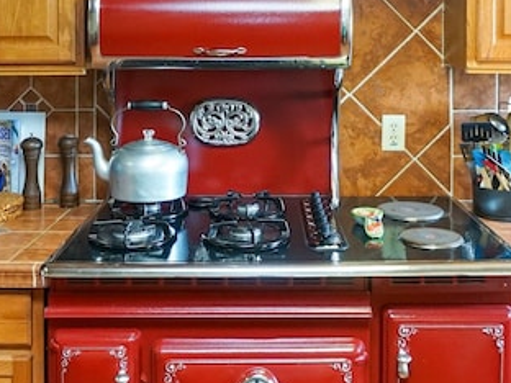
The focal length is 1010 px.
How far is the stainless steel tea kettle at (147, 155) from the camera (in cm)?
230.7
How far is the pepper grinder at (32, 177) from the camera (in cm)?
260.2
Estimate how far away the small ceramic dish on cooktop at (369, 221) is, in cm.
226.1
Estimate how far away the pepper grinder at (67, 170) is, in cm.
265.6
